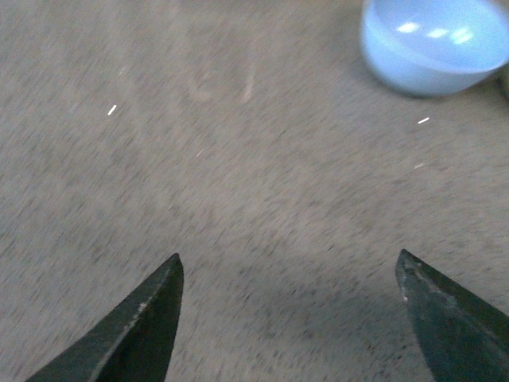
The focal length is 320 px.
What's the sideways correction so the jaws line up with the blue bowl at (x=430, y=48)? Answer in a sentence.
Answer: The side-to-side move that centers the gripper on the blue bowl at (x=430, y=48) is 18.2 cm right.
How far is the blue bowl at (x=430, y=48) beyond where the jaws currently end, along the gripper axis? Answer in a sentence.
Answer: The fingertips would draw level with the blue bowl at (x=430, y=48) after a forward move of 29.5 cm.
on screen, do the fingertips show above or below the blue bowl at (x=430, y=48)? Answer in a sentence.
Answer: The fingertips appear below the blue bowl at (x=430, y=48) in the 2D image.
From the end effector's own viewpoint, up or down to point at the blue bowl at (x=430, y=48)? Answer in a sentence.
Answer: In this camera frame, the fingers aim at the blue bowl at (x=430, y=48) once they move up.
